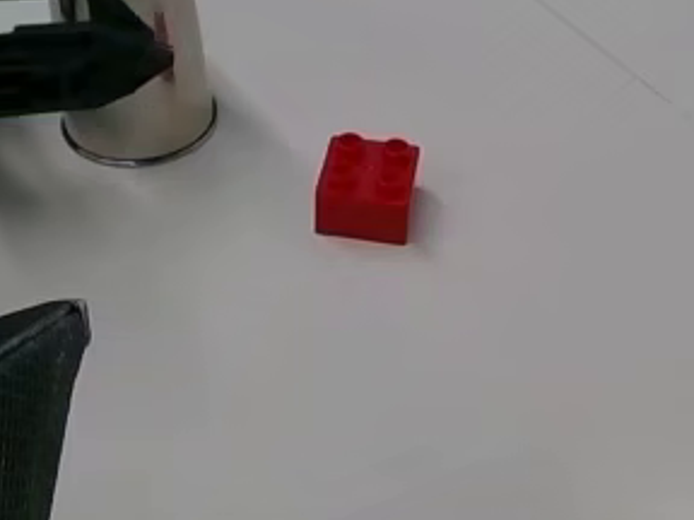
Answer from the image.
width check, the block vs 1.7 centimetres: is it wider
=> yep
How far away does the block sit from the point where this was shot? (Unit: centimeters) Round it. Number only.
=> 32
